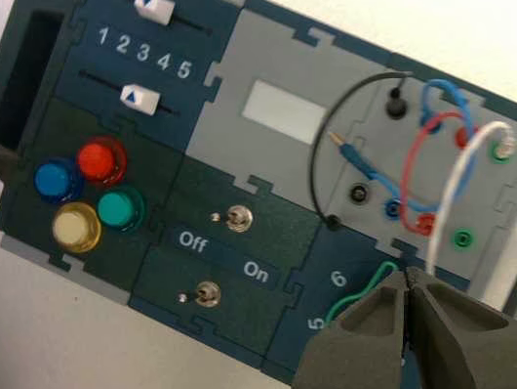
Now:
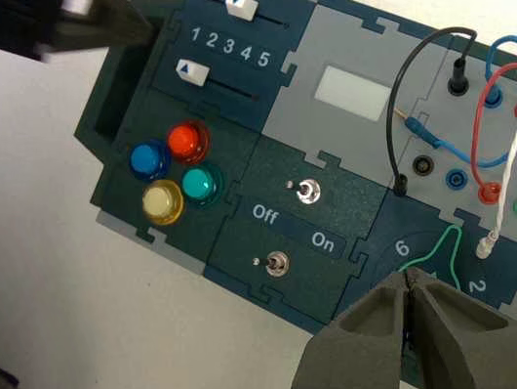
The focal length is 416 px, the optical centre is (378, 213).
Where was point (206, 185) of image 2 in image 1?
[125, 210]
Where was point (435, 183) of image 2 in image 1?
[372, 212]
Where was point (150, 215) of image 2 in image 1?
[64, 241]
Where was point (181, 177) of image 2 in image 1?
[97, 201]
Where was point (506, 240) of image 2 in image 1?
[444, 272]
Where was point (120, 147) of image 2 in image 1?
[22, 164]
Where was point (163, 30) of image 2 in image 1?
[64, 28]
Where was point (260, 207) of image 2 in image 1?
[188, 234]
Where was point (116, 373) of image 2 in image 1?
out of view
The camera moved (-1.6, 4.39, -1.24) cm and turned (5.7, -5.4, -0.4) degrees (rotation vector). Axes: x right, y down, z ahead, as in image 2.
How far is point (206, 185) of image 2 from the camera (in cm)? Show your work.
Same point in image 1: (125, 210)
Lens distortion: small
Without the rotation = (125, 210) rotated by (-5.7, 5.4, 0.4) degrees = (175, 249)
Parallax in y = 249 - 185 = 64 px
Pixels from centre = 249 - 213 = 36 px
Depth = (focal length * move down - pixels from centre * move ahead) / parallax = (416 * 4.39 - 36 * (-1.24)) / 64 = (1826.24 - (-44.64)) / 64 = 1870.88 / 64 = 29.2 cm
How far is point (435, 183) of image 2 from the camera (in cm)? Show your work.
Same point in image 1: (372, 212)
Lens distortion: small
Without the rotation = (372, 212) rotated by (-5.7, 5.4, 0.4) degrees = (411, 254)
Parallax in y = 254 - 183 = 71 px
Pixels from centre = 254 - 213 = 41 px
Depth = (focal length * move down - pixels from centre * move ahead) / parallax = (416 * 4.39 - 41 * (-1.24)) / 71 = (1826.24 - (-50.84)) / 71 = 1877.08 / 71 = 26.4 cm
